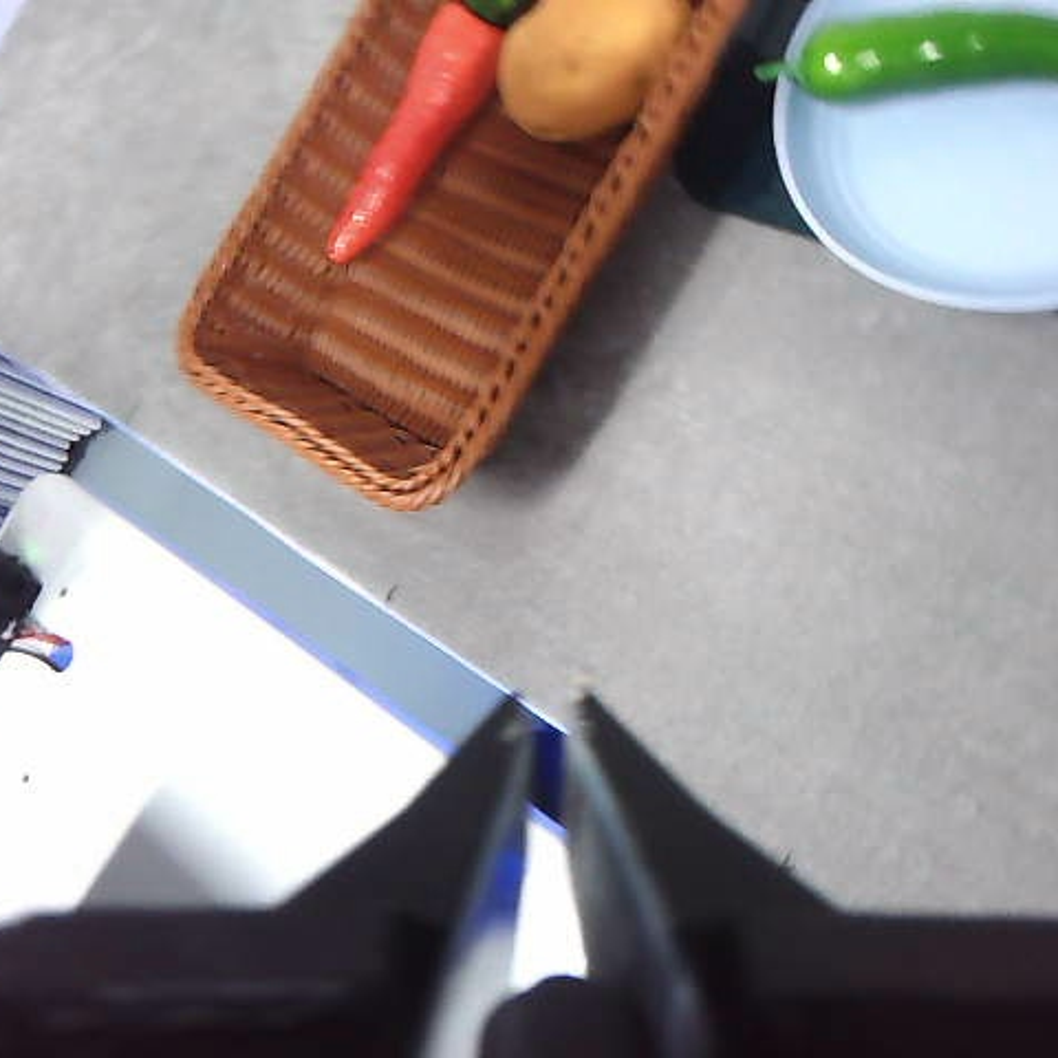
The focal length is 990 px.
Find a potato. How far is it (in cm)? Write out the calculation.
Pixel: (583, 60)
Edge pixels: (499, 70), (660, 70)
Apparent span = 660 - 499 = 161 px
True span ~ 7.0 cm
Distance = focal length * true span / apparent span = 990 * 7.0 / 161 = 43.0 cm
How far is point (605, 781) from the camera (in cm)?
10.2
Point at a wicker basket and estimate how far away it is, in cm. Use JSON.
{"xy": [391, 362], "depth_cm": 49.9}
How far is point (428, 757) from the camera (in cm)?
44.9
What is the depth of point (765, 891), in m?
0.082
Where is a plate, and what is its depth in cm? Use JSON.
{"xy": [1012, 197], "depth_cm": 39.4}
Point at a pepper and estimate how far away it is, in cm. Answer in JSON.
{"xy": [900, 54], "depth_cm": 39.5}
